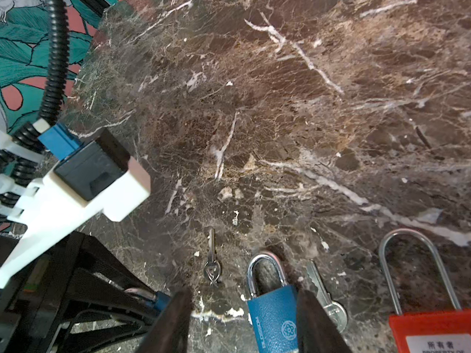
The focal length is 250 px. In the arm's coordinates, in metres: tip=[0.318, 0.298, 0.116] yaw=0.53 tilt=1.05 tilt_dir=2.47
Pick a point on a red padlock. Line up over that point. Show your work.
Red padlock: pixel (441, 339)
Going straight down, the gripper lands at: (315, 300)
Gap right in the picture ≈ 0.064 m
Gap up in the picture ≈ -0.015 m
Picture right, in the arm's axes = (cos(yaw), sin(yaw)) = (cos(0.53), sin(0.53)) = (0.863, 0.506)
Picture up, in the arm's axes = (-sin(yaw), cos(yaw)) = (-0.506, 0.863)
Move = gap right × picture right + gap up × picture up = 0.064 × (0.863, 0.506) + (-0.015) × (-0.506, 0.863) = (0.063, 0.019) m
Target = tip + move = (0.318, 0.298) + (0.063, 0.019) = (0.381, 0.317) m
Distance to move = √(0.063² + 0.019²) = 0.066 m
Lined up before moving (within 0.02 m)? 0.066 ≥ 0.02, so no
